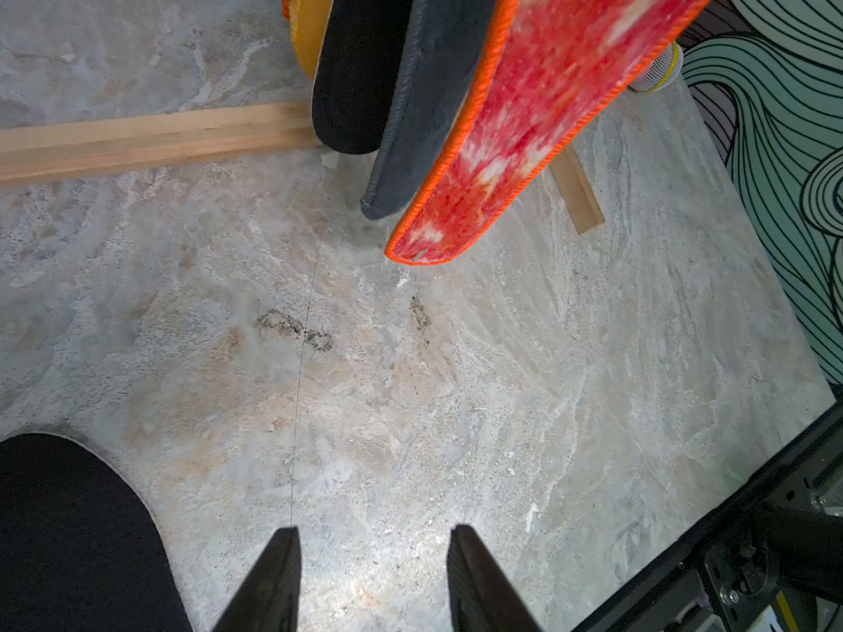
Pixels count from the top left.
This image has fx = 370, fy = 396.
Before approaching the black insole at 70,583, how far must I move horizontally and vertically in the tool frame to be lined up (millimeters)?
160 millimeters left and 110 millimeters down
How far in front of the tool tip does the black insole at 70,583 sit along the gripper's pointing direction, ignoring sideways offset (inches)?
2.2 inches
